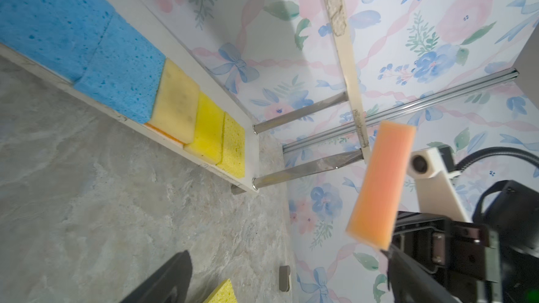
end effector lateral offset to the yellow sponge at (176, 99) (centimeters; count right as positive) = -17
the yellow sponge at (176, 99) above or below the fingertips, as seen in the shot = above
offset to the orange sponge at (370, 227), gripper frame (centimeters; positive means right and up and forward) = (+6, -4, +5)
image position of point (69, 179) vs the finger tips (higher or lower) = higher
